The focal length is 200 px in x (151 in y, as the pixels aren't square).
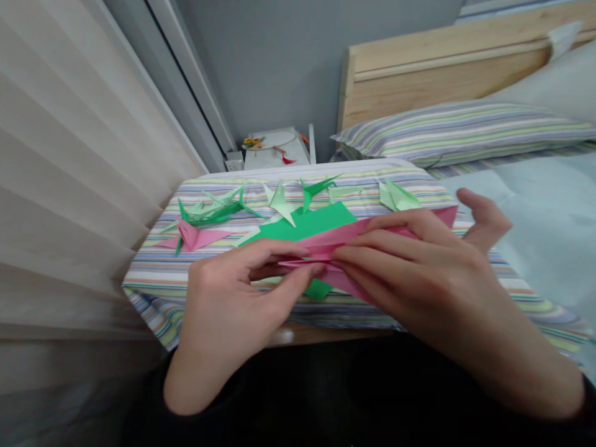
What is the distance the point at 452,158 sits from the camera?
0.691 m

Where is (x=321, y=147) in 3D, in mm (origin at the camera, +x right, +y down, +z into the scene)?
(127, -571, 1151)

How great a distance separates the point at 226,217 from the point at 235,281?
0.238m

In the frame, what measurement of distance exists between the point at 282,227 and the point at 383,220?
0.574 feet

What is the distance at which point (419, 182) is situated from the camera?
37.5 centimetres

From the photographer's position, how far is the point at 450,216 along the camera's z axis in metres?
0.159

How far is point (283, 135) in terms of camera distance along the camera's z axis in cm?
89.6

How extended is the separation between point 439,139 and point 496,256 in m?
0.569

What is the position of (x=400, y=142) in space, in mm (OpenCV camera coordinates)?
(298, -317, 625)

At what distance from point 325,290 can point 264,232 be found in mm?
137

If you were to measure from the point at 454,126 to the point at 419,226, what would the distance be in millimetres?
743

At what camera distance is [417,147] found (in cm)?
62.3

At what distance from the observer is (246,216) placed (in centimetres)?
32.9

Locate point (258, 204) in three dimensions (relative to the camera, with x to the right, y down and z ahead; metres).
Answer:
(-0.071, -0.045, 0.349)

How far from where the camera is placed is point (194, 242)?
28.9 centimetres

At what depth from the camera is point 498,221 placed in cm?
14.2

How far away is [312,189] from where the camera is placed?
1.143ft
